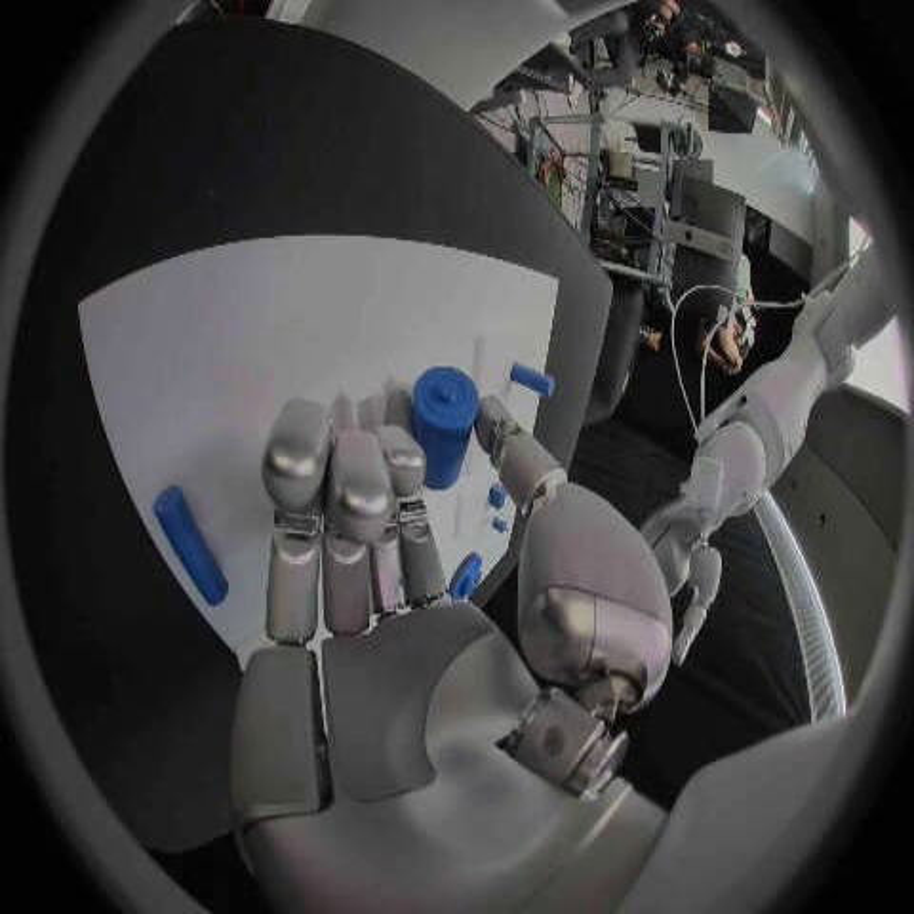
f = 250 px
| the blue cylinder @ (446, 400) width, estimated | 3.3 cm. |
| front-most of the blue cylinder @ (446, 400), the white board @ (265, 318) | The white board. |
